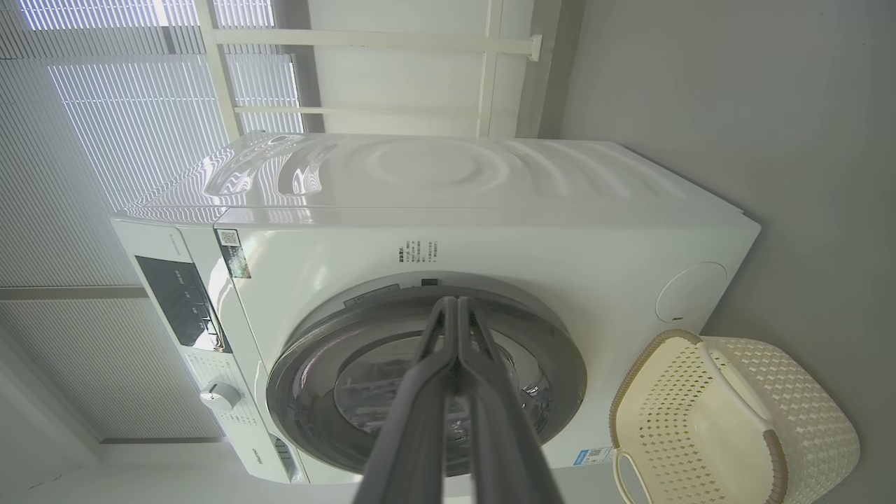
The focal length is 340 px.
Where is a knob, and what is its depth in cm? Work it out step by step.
Pixel: (219, 396)
Opposite edges: (205, 387), (234, 406)
Apparent size = √((234 - 205)² + (406 - 387)²) = 35 px
Physical size ≈ 5.6 cm
Distance = focal length · physical size / apparent size = 340 · 5.6 / 35 = 54.4 cm
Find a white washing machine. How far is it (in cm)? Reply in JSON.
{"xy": [299, 247], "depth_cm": 40.8}
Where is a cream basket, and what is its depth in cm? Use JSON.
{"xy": [732, 432], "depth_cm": 51.9}
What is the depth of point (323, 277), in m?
0.420
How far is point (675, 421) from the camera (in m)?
0.559
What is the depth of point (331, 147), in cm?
63.6
